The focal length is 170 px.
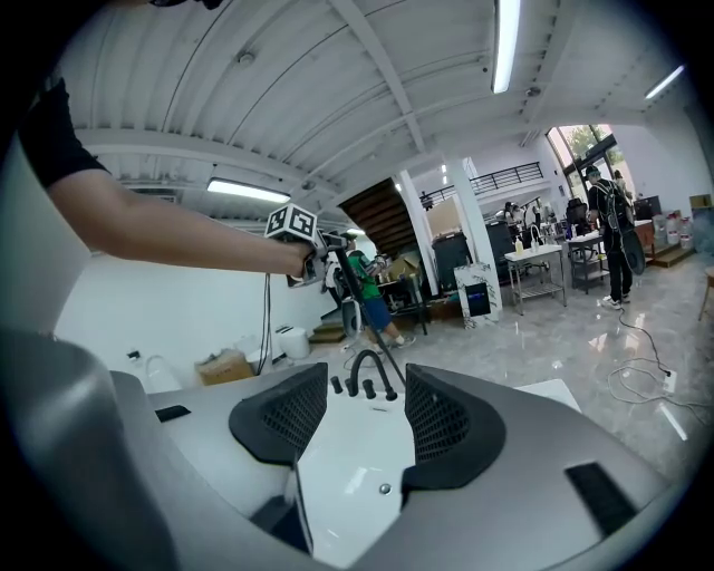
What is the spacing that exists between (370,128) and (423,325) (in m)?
2.833

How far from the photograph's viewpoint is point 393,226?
4.208m

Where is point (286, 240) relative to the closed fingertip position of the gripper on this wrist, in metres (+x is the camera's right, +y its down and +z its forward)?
(-0.141, -0.136, 0.193)

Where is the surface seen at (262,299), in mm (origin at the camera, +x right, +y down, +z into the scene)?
(-1974, 303, 3002)

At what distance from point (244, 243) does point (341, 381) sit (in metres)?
2.052

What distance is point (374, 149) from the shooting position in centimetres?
223.6

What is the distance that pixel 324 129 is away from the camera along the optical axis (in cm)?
158.3

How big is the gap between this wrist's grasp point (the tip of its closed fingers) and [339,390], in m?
0.870

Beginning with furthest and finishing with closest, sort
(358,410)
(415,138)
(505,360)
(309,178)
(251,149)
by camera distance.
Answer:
(309,178)
(415,138)
(251,149)
(505,360)
(358,410)

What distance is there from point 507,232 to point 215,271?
4.877m

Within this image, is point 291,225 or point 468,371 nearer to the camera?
point 291,225

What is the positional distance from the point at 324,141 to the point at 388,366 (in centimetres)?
296.1

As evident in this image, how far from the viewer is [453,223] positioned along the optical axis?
11.458 feet

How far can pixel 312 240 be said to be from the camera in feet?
1.043

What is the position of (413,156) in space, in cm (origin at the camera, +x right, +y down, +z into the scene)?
(79.2, -204.2, 227.2)

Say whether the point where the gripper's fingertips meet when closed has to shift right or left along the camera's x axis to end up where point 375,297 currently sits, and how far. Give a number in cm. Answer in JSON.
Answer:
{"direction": "right", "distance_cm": 14.3}

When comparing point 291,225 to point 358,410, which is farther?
point 358,410

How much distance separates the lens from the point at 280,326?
10.457ft

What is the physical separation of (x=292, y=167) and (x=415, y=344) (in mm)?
3066

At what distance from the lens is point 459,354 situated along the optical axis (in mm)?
1647

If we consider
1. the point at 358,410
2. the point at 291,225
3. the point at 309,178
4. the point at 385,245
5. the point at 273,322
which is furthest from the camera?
the point at 385,245

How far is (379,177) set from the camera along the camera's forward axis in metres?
2.708

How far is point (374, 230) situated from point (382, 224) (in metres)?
0.278

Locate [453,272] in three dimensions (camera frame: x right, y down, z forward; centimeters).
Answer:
(150.5, -19.0, 263.9)

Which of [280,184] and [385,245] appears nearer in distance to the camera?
[280,184]

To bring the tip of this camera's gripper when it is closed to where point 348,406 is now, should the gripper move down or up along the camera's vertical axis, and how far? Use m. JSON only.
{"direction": "down", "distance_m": 0.527}

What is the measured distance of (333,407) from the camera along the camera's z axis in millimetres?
704
